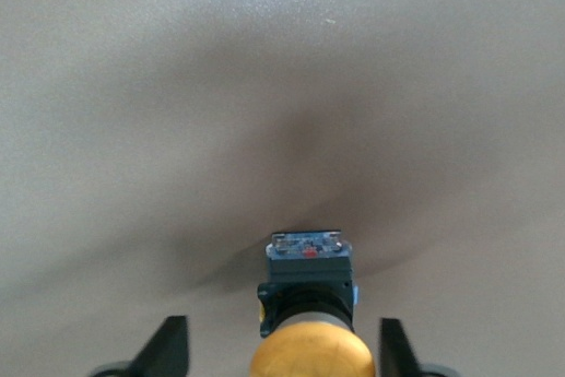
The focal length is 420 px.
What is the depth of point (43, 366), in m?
0.21
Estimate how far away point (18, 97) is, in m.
0.17
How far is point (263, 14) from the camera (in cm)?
16.3
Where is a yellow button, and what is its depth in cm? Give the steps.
Pixel: (314, 369)
Edges: (249, 375), (374, 375)
Size in pixels = 374 − 249 = 125 px
Physical size ≈ 3.7 cm
Depth = focal length × physical size ÷ size in pixels = 420 × 3.7 ÷ 125 = 12.4 cm
